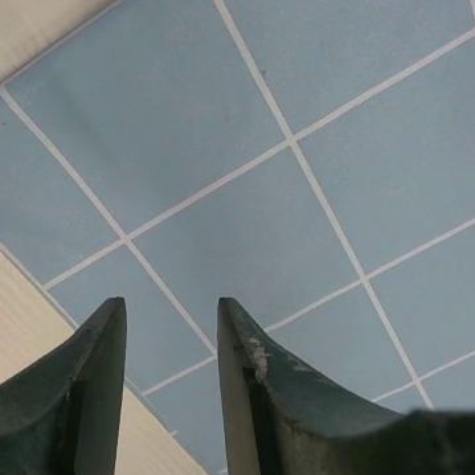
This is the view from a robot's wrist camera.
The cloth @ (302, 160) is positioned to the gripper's right.
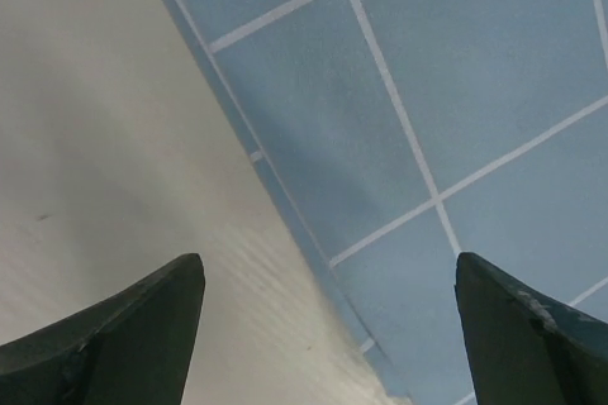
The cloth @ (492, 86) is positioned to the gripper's right.
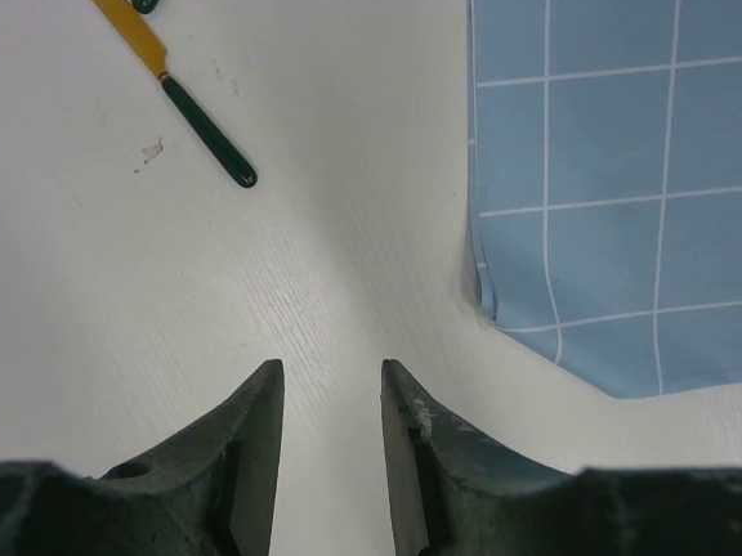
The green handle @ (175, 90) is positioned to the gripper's left.
